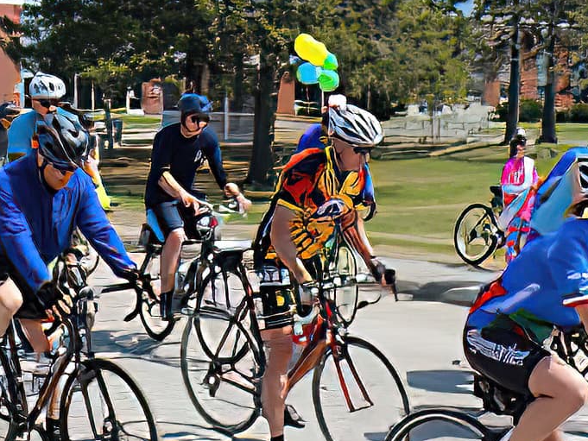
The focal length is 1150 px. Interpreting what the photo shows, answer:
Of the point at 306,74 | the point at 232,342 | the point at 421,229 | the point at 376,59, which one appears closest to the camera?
the point at 232,342

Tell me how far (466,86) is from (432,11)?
8.35ft

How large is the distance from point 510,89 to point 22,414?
134ft

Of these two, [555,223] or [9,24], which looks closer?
[555,223]

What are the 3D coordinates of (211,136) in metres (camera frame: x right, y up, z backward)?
(-0.74, 0.76, -10.49)

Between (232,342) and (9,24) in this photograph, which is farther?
(9,24)

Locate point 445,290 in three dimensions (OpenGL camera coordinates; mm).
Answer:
(1896, -877, -14266)

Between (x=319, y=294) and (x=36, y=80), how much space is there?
2661 mm

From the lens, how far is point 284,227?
671 cm

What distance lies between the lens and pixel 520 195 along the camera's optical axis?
1163 cm

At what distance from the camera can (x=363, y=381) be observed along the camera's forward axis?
21.9 ft

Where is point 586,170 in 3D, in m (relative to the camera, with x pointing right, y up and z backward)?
(1.23, 0.21, -4.73)

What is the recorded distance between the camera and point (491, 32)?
48.0m

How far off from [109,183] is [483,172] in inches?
454

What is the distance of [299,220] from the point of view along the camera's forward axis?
6722mm

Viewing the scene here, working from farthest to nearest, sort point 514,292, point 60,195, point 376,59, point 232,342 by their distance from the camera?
1. point 376,59
2. point 232,342
3. point 60,195
4. point 514,292

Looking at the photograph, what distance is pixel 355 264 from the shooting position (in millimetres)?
12664

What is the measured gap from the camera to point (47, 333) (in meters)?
6.62

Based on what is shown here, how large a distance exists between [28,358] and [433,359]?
4.53 metres

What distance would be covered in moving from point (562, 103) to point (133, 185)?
145ft

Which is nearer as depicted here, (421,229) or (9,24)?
(421,229)

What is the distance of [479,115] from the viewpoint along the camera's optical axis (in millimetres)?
53054

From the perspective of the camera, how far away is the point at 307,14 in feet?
92.4
